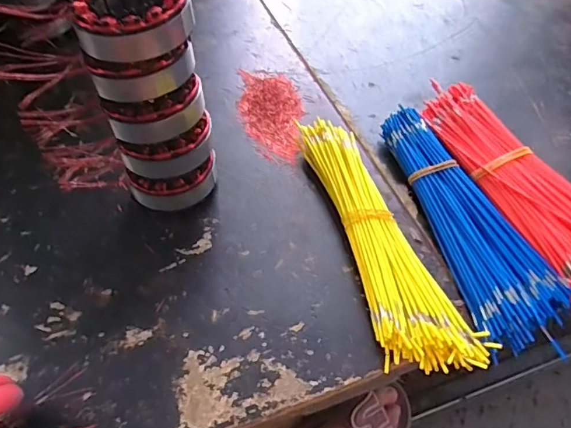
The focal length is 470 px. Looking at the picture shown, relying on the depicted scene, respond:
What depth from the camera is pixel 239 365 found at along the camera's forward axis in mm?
363

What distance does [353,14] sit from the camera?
2.147 feet

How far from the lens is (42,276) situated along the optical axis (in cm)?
40.9

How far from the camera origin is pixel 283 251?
428 millimetres

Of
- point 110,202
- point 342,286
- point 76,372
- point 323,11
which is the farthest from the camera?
point 323,11

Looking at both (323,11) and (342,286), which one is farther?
(323,11)

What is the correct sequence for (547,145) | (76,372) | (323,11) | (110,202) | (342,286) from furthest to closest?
(323,11) → (547,145) → (110,202) → (342,286) → (76,372)

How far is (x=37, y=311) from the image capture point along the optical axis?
38.9 cm

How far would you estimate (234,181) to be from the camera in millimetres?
475

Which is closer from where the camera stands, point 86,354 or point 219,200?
point 86,354

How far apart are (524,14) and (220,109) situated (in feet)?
1.44

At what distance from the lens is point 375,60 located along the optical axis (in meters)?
0.59

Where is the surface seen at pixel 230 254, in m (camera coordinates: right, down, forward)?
(-0.051, 0.037, 0.427)

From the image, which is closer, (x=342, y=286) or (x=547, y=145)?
(x=342, y=286)

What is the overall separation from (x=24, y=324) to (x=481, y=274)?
38.7 centimetres

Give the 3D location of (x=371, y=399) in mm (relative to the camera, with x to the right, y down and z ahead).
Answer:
(123, 266, 677)

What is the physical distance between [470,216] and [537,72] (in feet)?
0.86

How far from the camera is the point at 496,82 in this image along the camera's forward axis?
56.9 centimetres

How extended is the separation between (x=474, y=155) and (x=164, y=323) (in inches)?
13.02

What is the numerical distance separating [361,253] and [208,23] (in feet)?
1.41

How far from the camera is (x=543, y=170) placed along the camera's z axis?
0.45m

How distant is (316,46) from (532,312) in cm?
40.0

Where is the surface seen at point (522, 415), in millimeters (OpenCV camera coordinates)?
(429, 367, 881)
